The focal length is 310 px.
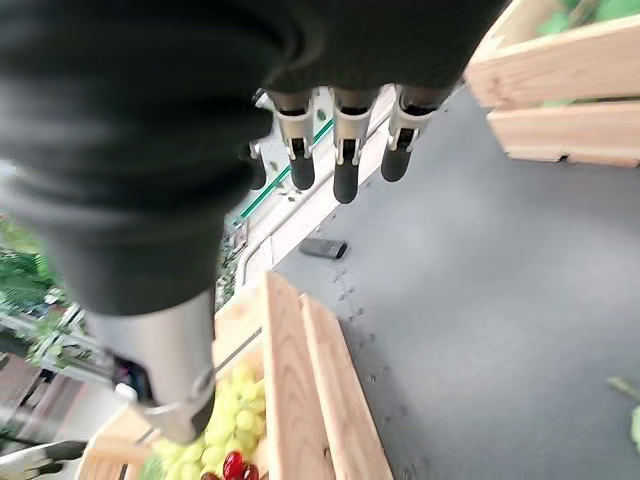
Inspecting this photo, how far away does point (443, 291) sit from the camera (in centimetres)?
36.3

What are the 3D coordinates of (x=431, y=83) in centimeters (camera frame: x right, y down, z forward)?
(3.4, -4.6, 8.4)

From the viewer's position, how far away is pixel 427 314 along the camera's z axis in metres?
0.360

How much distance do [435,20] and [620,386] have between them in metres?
0.269

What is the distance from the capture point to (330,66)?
0.074m

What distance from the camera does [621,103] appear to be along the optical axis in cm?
24.2

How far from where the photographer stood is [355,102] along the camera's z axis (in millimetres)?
120

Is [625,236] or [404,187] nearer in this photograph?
[625,236]

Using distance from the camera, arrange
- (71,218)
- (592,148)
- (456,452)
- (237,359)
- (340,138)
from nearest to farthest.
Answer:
(71,218)
(340,138)
(456,452)
(592,148)
(237,359)

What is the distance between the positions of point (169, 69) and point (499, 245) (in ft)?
1.243

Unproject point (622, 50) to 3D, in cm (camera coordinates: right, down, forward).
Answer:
(21.4, -13.8, 20.6)

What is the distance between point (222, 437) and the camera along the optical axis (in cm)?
41.9

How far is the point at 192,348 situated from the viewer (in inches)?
2.61

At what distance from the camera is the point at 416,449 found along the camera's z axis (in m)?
0.283

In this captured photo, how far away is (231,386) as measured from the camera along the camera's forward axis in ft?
1.539

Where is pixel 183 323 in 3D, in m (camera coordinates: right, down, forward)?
(-0.024, 0.013, 0.062)

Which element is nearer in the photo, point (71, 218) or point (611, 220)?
point (71, 218)

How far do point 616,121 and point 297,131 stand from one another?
11.33 inches

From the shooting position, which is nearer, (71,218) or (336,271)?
(71,218)

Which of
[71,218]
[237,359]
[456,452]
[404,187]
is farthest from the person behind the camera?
[404,187]

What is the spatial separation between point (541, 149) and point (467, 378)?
26.6 cm

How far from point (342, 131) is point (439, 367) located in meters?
0.262

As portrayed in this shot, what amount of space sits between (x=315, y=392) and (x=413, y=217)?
1.021 ft
